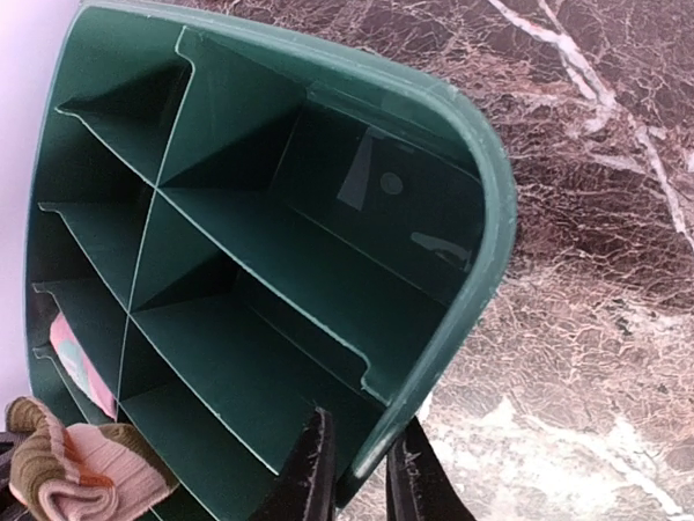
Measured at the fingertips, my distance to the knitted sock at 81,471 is 12 centimeters.
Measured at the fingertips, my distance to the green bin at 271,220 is 10 centimeters.
